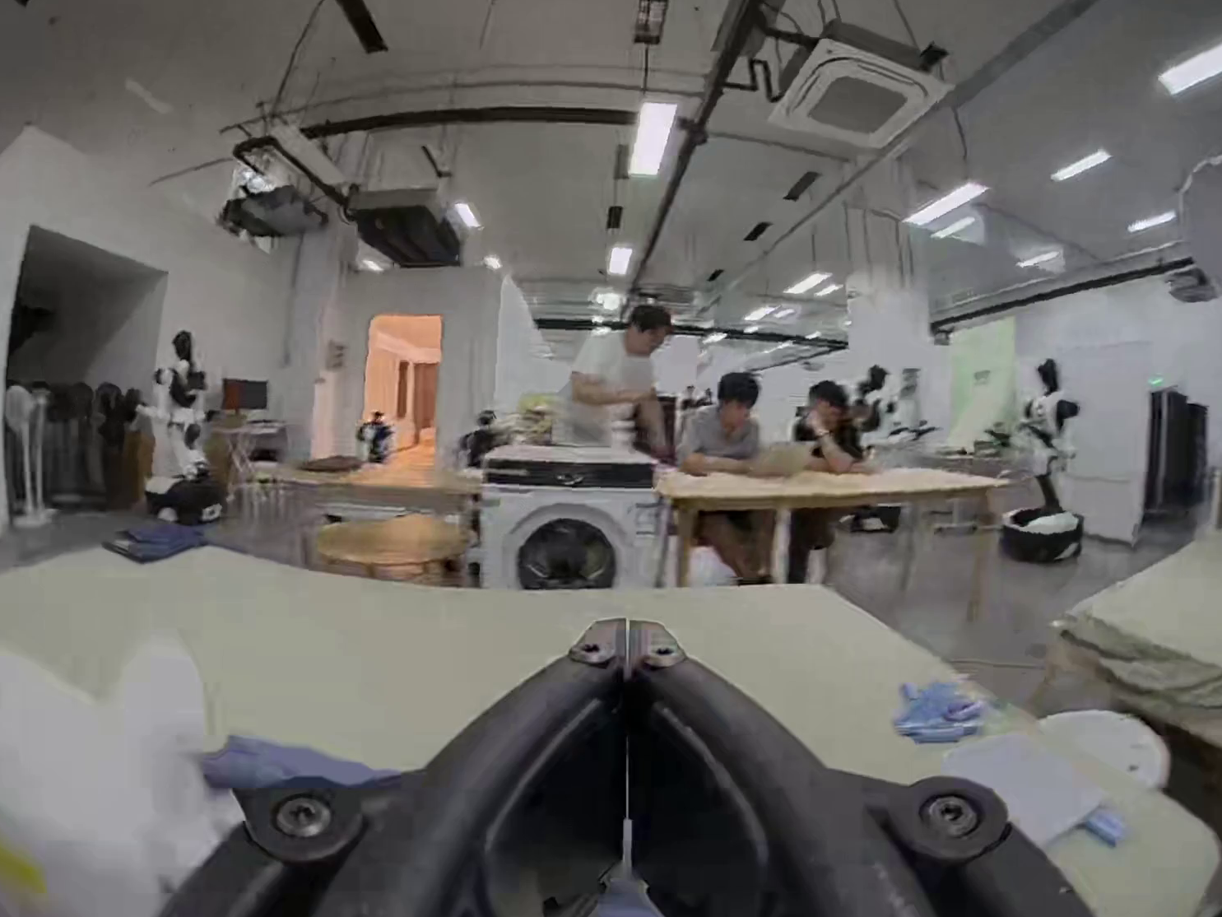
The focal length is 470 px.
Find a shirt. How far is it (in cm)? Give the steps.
Location: (703, 434)
Endpoints: (681, 433), (758, 432)
Size in the image = √((758 - 681)² + (433 - 432)²) = 77 px
True size ≈ 41.0 cm
Depth = focal length × true size / size in the image = 470 × 41.0 / 77 = 250.3 cm
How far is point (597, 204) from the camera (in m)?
8.589
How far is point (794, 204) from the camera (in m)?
8.208
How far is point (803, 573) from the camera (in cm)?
234.2
